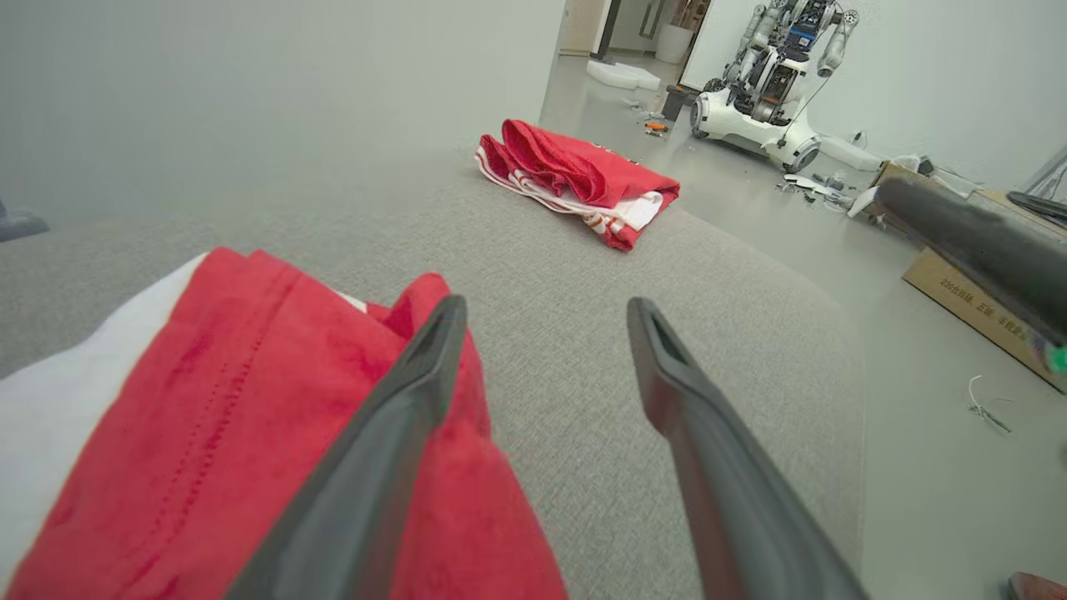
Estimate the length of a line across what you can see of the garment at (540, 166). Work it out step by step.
Real size ≈ 19.4 cm
Edge pixels: (480, 138), (653, 218)
Apparent size = √((653 - 480)² + (218 - 138)²) = 191 px
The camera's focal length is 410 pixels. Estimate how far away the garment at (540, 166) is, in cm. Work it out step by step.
Depth = focal length · real size / apparent size = 410 · 19.4 / 191 = 41.6 cm
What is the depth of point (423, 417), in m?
0.076
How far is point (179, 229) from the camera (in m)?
0.251
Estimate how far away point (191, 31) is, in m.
0.450
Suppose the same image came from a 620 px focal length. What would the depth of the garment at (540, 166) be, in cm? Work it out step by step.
Depth = focal length · real size / apparent size = 620 · 19.4 / 191 = 63.0 cm
